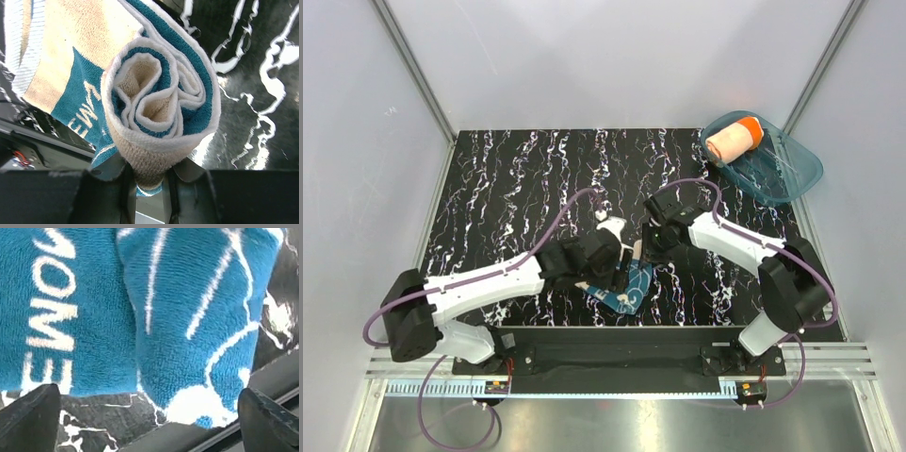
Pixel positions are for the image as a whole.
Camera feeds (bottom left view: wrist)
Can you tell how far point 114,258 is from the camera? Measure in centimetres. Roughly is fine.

22 cm

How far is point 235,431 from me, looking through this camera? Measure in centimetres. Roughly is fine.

31 cm

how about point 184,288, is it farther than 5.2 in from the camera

yes

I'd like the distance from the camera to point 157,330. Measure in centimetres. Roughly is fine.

19 cm

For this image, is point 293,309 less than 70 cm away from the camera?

yes

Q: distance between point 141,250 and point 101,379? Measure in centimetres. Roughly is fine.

8 cm

